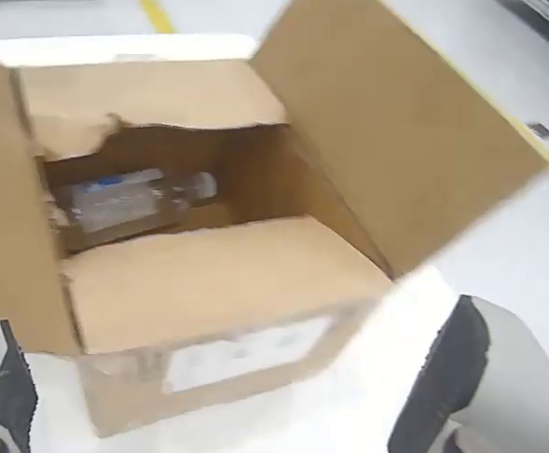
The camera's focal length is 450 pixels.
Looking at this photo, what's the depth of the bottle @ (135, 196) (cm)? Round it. 46
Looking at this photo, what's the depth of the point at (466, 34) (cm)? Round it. 291
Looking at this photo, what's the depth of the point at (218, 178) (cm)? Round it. 52
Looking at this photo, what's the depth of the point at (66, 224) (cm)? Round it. 43
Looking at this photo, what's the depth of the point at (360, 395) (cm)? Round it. 45
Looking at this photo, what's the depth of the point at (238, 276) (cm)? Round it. 32
